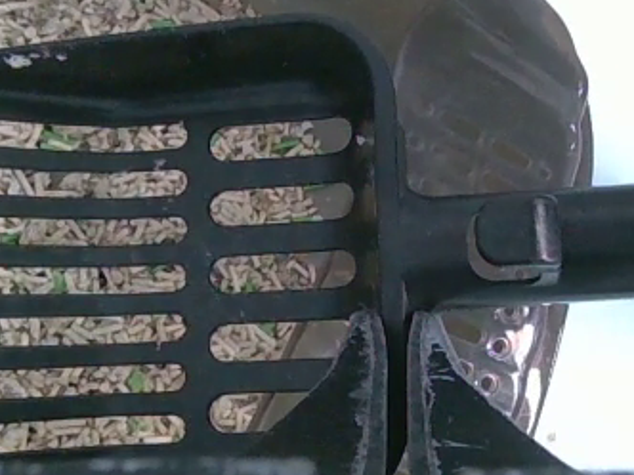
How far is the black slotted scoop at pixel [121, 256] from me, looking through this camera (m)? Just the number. 0.173
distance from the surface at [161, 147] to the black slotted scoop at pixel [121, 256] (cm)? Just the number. 2.7
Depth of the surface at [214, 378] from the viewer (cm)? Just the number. 16.4
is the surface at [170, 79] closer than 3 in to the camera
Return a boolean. false
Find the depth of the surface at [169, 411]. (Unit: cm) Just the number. 16.5
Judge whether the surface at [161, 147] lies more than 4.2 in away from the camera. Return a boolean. true
